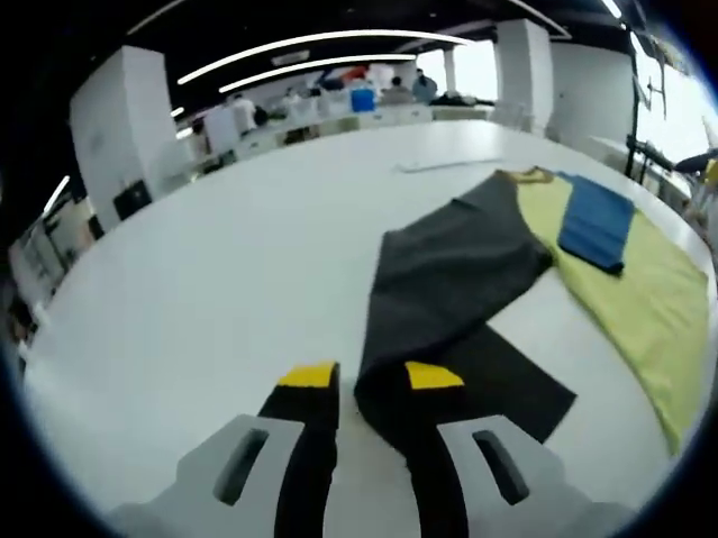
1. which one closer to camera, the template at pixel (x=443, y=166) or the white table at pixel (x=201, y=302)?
the white table
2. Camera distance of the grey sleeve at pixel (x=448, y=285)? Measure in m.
0.162 m
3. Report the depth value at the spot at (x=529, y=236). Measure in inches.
7.4 in
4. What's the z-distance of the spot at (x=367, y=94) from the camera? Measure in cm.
189.4 cm
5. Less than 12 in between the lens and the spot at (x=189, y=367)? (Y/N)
Y
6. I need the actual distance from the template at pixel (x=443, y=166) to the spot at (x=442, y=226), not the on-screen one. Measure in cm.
21.3 cm
